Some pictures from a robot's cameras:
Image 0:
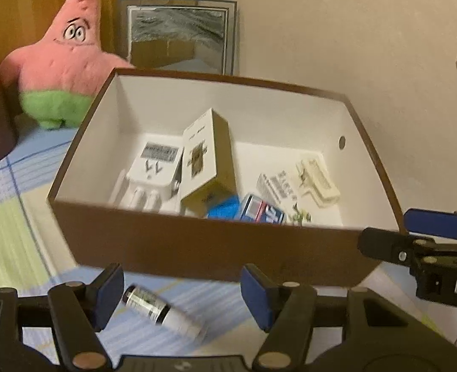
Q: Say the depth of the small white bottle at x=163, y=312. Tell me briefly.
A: About 0.285 metres.
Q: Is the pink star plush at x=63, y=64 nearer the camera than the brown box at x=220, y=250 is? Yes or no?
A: No.
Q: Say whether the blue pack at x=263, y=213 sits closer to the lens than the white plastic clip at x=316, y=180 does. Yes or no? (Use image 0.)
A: Yes.
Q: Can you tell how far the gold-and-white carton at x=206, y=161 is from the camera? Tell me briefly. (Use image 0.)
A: Somewhere near 0.379 metres.
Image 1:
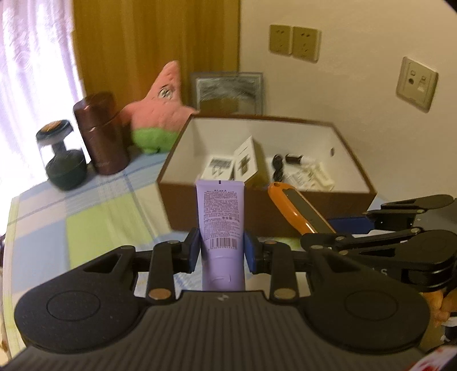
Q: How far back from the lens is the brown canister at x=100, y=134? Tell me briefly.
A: Roughly 0.431 metres.
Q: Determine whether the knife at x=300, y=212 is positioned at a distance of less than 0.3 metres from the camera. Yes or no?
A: Yes.
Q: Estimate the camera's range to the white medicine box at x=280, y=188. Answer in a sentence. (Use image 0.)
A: The camera is 0.416 metres from the white medicine box at x=280, y=188.
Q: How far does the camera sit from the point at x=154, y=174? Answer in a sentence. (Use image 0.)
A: The point at x=154, y=174 sits about 0.388 metres away.
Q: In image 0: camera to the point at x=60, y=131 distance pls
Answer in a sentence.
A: I'd estimate 0.465 metres.
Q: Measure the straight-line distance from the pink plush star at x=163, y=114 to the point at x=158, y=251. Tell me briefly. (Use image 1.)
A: roughly 0.452 metres
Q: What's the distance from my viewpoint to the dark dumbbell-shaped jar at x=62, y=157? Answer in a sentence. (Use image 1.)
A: I'd estimate 0.419 metres.
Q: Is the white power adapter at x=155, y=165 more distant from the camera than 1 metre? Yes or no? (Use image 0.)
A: No.
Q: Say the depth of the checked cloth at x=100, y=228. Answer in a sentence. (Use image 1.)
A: It's 0.368 metres away.
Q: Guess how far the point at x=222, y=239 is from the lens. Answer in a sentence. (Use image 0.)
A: It's roughly 0.271 metres from the lens.
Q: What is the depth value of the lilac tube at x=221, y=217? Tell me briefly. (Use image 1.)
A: About 0.154 metres.
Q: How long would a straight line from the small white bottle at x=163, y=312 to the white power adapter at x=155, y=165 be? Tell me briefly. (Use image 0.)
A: Just about 0.189 metres.
